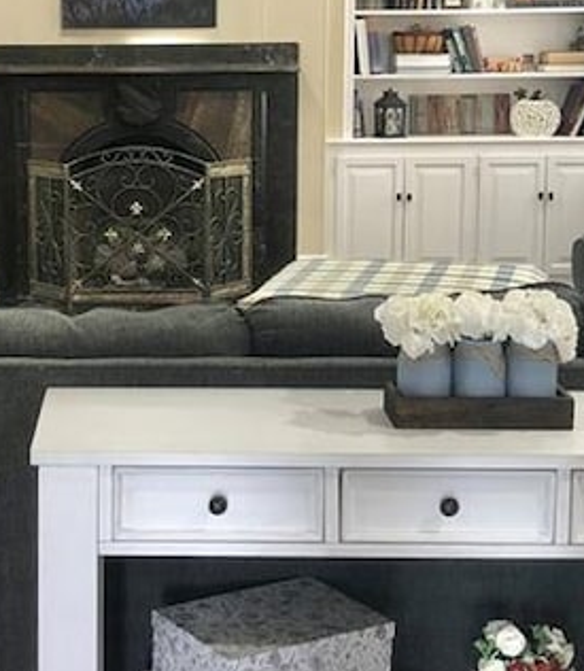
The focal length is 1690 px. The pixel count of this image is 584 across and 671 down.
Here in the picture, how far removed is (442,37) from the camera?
8.70 m

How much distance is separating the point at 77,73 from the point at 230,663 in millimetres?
5805

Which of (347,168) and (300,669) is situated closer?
(300,669)

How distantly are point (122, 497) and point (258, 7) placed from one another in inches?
245

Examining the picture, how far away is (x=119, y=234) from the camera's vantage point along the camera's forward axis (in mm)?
8130

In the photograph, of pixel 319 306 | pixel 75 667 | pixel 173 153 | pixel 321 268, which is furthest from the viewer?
pixel 173 153

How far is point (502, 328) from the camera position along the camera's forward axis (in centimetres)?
270

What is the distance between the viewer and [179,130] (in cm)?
820

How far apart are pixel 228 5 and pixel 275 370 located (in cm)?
575

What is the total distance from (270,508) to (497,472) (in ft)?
1.13

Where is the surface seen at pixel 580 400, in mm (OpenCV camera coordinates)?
(485, 110, 2898)

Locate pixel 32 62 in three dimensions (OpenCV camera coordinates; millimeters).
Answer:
(-1250, -1319, 8107)

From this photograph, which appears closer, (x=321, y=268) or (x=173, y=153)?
(x=321, y=268)

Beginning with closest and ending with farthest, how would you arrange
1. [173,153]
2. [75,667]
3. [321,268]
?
[75,667] → [321,268] → [173,153]

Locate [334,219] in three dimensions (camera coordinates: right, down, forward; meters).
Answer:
(0.21, -0.59, 8.67)

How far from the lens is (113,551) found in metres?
2.56

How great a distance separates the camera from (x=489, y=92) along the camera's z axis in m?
8.90

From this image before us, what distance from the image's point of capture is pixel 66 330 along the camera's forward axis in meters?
3.00

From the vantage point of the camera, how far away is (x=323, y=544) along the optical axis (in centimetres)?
257

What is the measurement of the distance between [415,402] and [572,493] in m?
0.28

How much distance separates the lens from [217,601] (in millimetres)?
2845

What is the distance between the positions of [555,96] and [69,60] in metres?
2.55

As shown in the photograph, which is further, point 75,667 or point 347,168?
point 347,168
